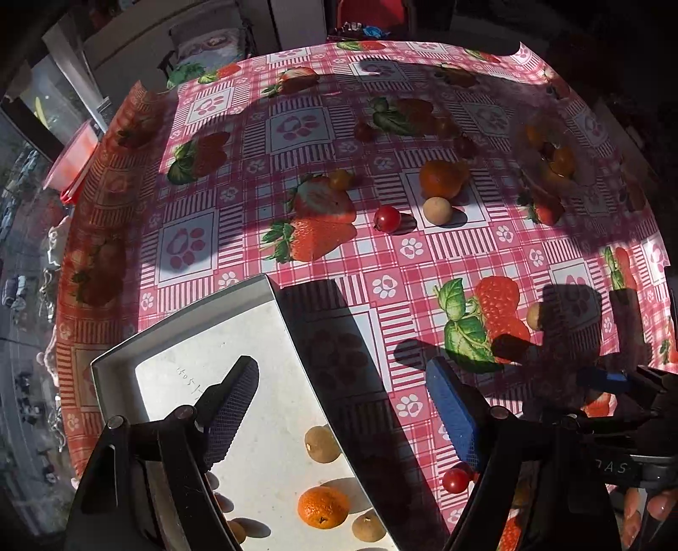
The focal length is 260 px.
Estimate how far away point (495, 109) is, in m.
0.257
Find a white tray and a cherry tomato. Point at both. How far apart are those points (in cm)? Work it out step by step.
White tray: at (163, 368), depth ≈ 18.4 cm
Cherry tomato: at (387, 217), depth ≈ 19.7 cm
Offset across the image ≈ 22.9 cm
Depth offset = 19.7 − 18.4 = 1.3 cm
Total distance = √(offset across the image² + depth offset²) = √(22.9² + 1.3²) = 22.9 cm
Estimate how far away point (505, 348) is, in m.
0.183
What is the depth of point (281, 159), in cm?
23.8
